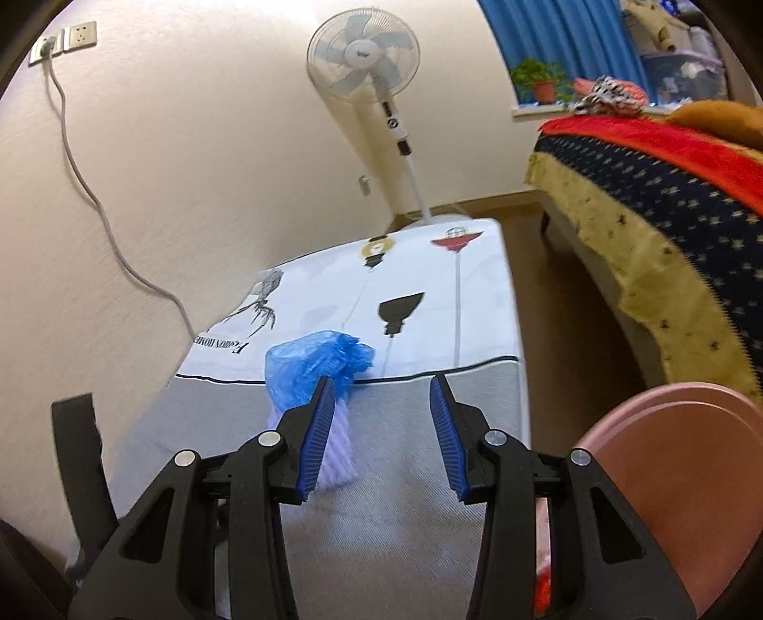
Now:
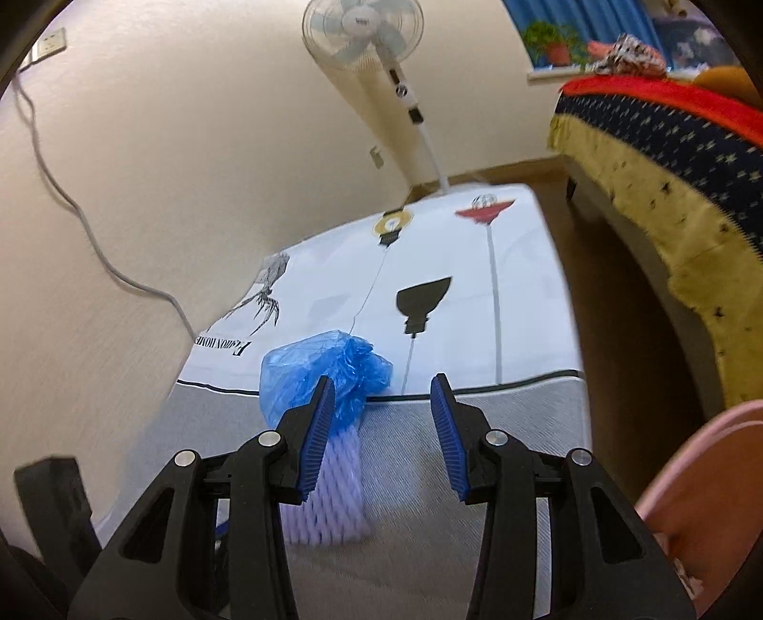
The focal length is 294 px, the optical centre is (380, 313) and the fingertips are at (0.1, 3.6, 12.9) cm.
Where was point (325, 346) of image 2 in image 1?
[320, 341]
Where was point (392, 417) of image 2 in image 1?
[374, 394]
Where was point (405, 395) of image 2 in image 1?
[384, 378]
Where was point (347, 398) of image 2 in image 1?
[339, 375]
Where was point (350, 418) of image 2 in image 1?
[341, 392]
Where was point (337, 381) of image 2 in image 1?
[332, 363]
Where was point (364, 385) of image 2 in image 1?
[353, 365]
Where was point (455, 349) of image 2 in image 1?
[423, 344]
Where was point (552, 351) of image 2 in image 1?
[497, 343]
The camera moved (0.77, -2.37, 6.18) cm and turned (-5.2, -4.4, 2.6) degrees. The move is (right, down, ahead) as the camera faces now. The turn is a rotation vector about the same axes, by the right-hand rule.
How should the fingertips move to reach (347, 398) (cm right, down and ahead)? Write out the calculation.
Same point in image 1: (339, 375)
Lens distortion: small
Corrected for the turn = (339, 375) rotated by (5.2, 4.4, -2.6) degrees = (364, 348)
Disparity in y = 348 - 398 = -50 px
Pixels from centre = 348 - 313 = 35 px
Depth = (focal length × move down - pixels from centre × move ahead) / disparity = (294 × (-2.37) - 35 × 6.18) / (-50) = (-696.78 - 216.3) / (-50) = -913.08 / (-50) = 18.3 cm
Right of the camera ≈ -2.1 cm
Down from the camera ≈ 5.5 cm
Offset = (right, down, depth) - fingertips = (-2.1, 5.5, 18.3) - (0.1, 3.6, 12.9) = (-2.2, 1.9, 5.4) cm
Between the fingers? no
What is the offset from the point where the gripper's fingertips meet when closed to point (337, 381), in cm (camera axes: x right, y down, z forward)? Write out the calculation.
Same point in image 1: (332, 363)
Lens distortion: small
Corrected for the turn = (332, 363) rotated by (5.2, 4.4, -2.6) degrees = (357, 337)
Disparity in y = 337 - 381 = -44 px
Pixels from centre = 337 - 313 = 24 px
Depth = (focal length × move down - pixels from centre × move ahead) / disparity = (294 × (-2.37) - 24 × 6.18) / (-44) = (-696.78 - 148.32) / (-44) = -845.1 / (-44) = 19.2 cm
Right of the camera = (x - centre x) × depth / focal length = (337 - 380) × 19.2 / 294 = -2.8 cm
Down from the camera = (y - centre y) × depth / focal length = (381 - 313) × 19.2 / 294 = 4.4 cm
Offset = (right, down, depth) - fingertips = (-2.8, 4.4, 19.2) - (0.1, 3.6, 12.9) = (-2.9, 0.8, 6.3) cm
Between the fingers? no
